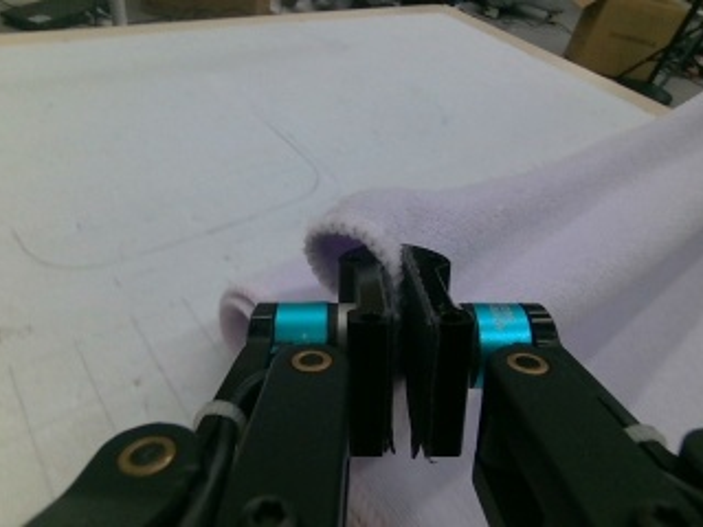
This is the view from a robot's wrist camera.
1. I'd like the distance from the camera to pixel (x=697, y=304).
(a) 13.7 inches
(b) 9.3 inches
b
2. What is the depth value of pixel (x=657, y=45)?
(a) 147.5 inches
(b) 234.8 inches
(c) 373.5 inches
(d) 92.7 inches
d
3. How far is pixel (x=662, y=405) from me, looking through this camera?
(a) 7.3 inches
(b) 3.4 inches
a
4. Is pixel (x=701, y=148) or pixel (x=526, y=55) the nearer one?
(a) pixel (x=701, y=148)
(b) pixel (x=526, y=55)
a
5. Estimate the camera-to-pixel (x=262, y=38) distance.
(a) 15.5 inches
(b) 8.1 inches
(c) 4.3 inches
a
